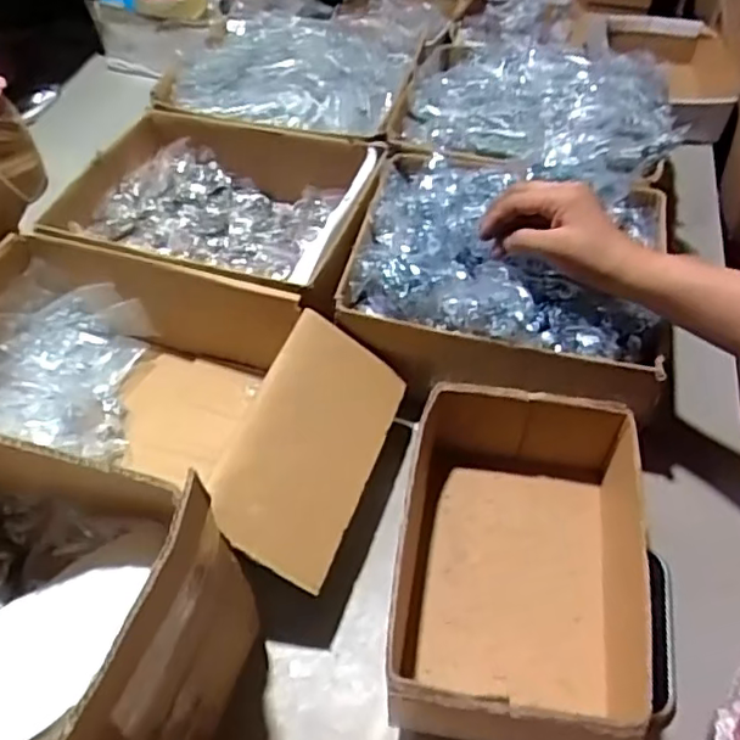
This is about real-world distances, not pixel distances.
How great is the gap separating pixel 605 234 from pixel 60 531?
0.49 m

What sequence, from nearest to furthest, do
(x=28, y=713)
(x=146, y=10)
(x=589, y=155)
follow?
(x=28, y=713) → (x=589, y=155) → (x=146, y=10)

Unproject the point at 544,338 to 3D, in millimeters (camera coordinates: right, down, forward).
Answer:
(154, -27, 638)

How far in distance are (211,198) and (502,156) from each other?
35.5 centimetres

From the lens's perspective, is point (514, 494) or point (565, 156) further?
point (565, 156)

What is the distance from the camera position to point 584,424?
605 millimetres

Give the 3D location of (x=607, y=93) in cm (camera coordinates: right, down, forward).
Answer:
(27.7, -32.2, 84.0)

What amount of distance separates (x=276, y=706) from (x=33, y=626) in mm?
196

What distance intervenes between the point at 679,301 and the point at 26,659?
55.9 centimetres

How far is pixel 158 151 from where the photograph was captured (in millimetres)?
867

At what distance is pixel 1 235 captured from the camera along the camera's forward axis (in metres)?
0.73

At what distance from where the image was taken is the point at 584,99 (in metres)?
0.82

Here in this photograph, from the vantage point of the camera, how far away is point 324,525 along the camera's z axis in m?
0.57

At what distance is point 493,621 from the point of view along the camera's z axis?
1.859 ft

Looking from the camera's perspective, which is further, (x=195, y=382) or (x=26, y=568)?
(x=195, y=382)

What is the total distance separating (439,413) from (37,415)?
37.5 cm

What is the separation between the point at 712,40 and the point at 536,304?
0.70m

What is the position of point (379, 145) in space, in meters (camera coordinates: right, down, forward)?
(0.010, -0.254, 0.817)

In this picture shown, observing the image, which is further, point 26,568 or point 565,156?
point 565,156

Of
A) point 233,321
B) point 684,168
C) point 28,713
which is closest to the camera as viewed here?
point 28,713

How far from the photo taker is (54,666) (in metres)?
0.45

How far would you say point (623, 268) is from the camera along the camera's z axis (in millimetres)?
604

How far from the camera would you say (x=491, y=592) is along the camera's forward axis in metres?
0.58
